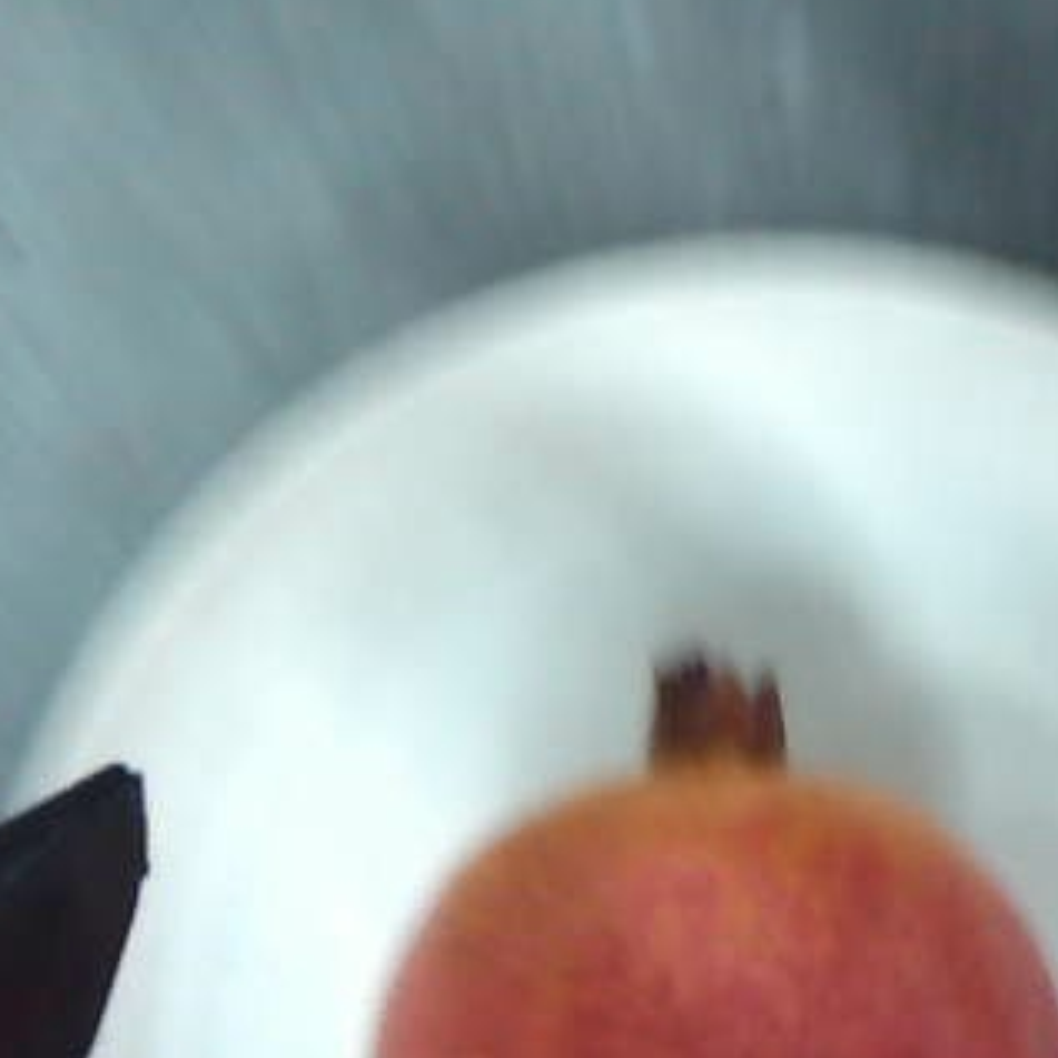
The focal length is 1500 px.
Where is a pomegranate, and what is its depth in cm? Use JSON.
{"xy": [722, 1029], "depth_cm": 13.8}
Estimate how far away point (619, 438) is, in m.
0.203
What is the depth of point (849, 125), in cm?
21.3
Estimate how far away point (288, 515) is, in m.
0.201
